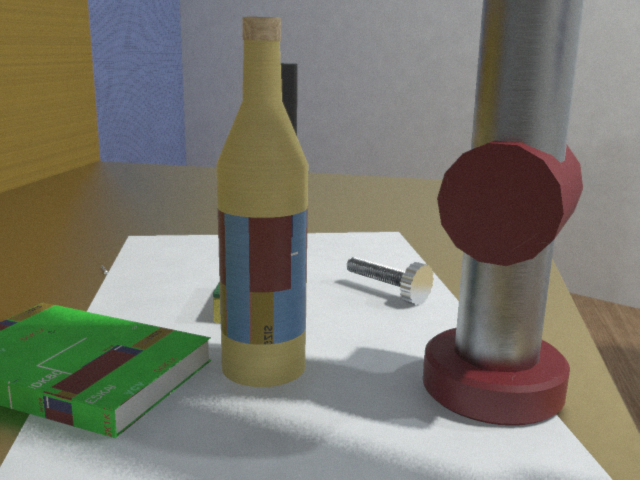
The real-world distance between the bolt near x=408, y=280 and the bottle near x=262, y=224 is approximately 10.1in.
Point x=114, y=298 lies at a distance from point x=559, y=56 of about 20.9in.
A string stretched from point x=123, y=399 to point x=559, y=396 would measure 13.3in.
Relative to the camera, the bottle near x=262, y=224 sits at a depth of 20.3in.
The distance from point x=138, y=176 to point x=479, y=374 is 42.1in.
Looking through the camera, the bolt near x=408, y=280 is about 28.3in away.
